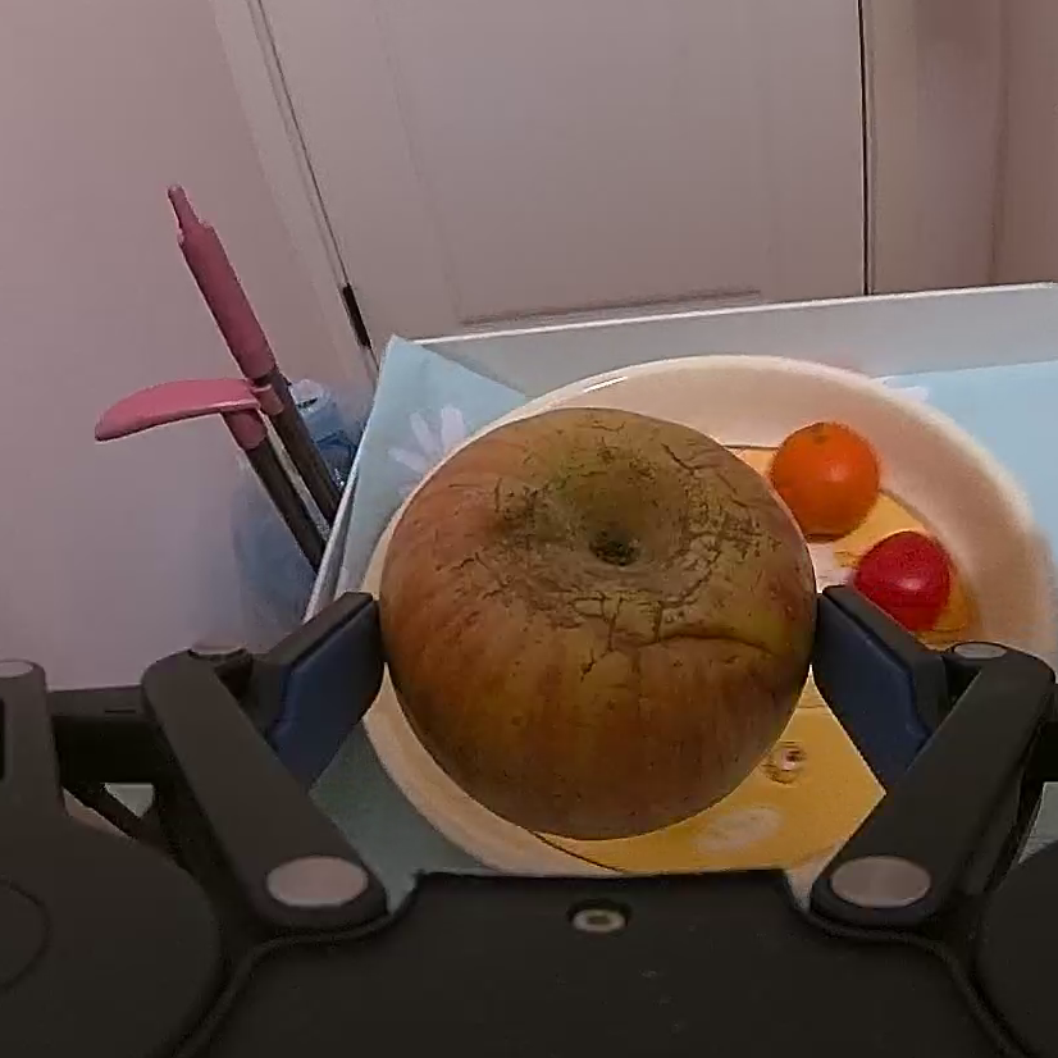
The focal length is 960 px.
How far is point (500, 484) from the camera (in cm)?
14.0
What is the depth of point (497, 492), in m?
0.138
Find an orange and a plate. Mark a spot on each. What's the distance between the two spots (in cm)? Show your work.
Orange: pixel (824, 466), depth ≈ 29.1 cm
Plate: pixel (802, 802), depth ≈ 23.1 cm
Offset across the image ≈ 8.6 cm
Depth offset = 29.1 - 23.1 = 6.0 cm
Distance = √(offset across the image² + depth offset²) = √(8.6² + 6.0²) = 10.5 cm
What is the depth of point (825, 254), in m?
1.326
